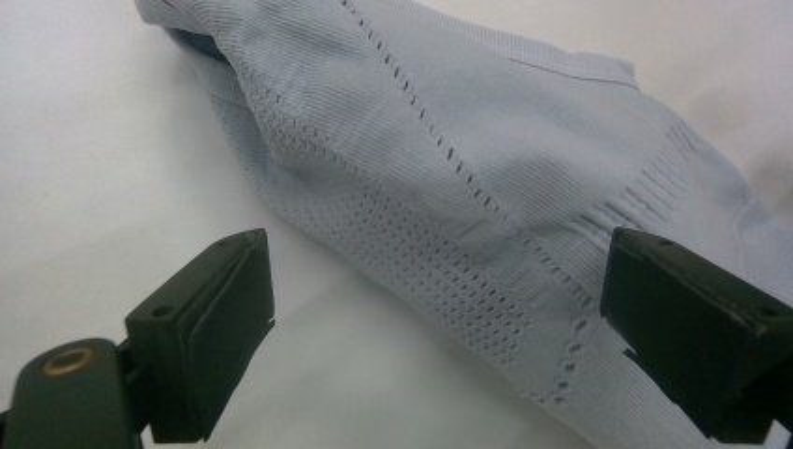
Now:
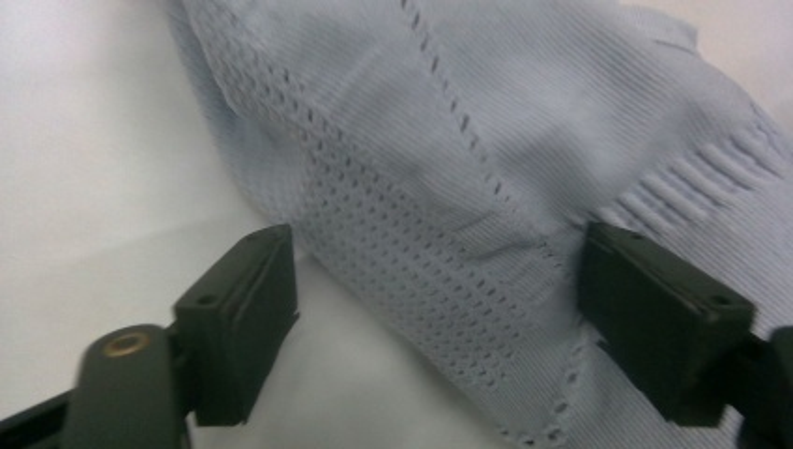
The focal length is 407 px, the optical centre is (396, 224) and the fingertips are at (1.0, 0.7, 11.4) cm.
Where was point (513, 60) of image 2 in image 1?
[480, 111]
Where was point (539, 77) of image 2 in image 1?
[504, 121]
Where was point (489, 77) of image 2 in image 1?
[465, 122]
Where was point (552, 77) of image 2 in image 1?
[514, 121]
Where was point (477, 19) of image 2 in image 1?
[450, 84]
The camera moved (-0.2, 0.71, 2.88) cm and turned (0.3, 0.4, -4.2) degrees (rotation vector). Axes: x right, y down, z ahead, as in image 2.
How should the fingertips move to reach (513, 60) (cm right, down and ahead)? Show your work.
In image 1: (480, 111)
Lens distortion: small
With the camera's turn undone = (480, 111) rotated by (-0.3, -0.4, 4.2) degrees = (485, 120)
Disparity in y = 120 - 60 = 60 px
Pixels from centre = 120 - 224 = -104 px
Depth = (focal length · move down - pixels from centre · move ahead) / disparity = (407 · 0.71 - (-104) · 2.88) / 60 = (288.97 - (-299.52)) / 60 = 588.49 / 60 = 9.8 cm
Right of the camera = (x - centre x) · depth / focal length = (513 - 396) · 9.8 / 407 = 2.8 cm
Down from the camera = (y - centre y) · depth / focal length = (60 - 224) · 9.8 / 407 = -3.9 cm
Offset = (right, down, depth) - fingertips = (2.8, -3.9, 9.8) - (1.0, 0.7, 11.4) = (1.8, -4.6, -1.6) cm
Between the fingers? no
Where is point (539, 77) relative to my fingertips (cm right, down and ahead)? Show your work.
In image 1: (504, 121)
Lens distortion: small
With the camera's turn undone = (504, 121) rotated by (-0.3, -0.4, 4.2) degrees = (508, 132)
Disparity in y = 132 - 77 = 55 px
Pixels from centre = 132 - 224 = -92 px
Depth = (focal length · move down - pixels from centre · move ahead) / disparity = (407 · 0.71 - (-92) · 2.88) / 55 = (288.97 - (-264.96)) / 55 = 553.93 / 55 = 10.1 cm
Right of the camera = (x - centre x) · depth / focal length = (539 - 396) · 10.1 / 407 = 3.5 cm
Down from the camera = (y - centre y) · depth / focal length = (77 - 224) · 10.1 / 407 = -3.6 cm
Offset = (right, down, depth) - fingertips = (3.5, -3.6, 10.1) - (1.0, 0.7, 11.4) = (2.5, -4.3, -1.3) cm
Between the fingers? no
